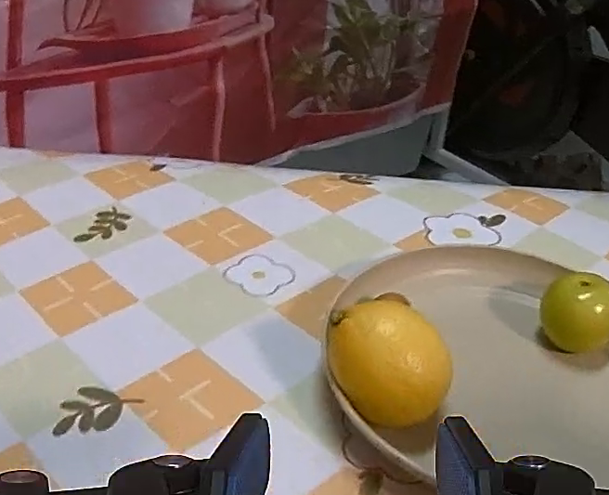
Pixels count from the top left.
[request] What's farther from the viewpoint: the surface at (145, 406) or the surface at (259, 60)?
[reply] The surface at (259, 60).
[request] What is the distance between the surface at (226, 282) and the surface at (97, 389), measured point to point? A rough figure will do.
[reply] 5 inches.
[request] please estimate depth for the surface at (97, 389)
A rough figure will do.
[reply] 14 inches.
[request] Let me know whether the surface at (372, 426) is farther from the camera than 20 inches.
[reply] No.
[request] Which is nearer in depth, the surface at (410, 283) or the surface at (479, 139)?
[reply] The surface at (410, 283).
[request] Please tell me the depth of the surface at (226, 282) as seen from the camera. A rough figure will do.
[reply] 17 inches.
